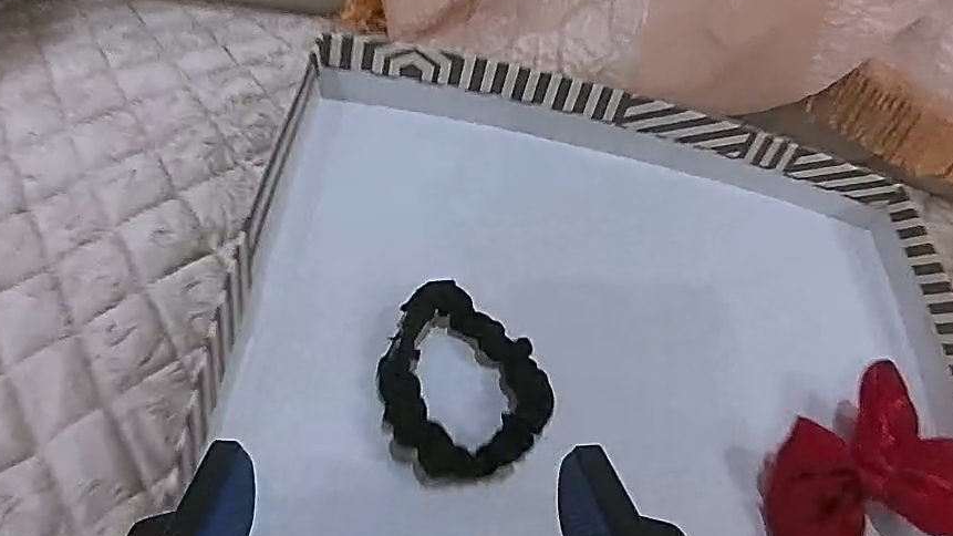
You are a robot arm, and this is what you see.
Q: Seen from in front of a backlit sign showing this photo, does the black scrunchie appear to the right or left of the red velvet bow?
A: Left
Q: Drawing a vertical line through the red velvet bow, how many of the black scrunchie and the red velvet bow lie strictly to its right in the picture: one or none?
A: None
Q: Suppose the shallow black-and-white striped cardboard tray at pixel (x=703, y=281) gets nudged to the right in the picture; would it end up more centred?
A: No
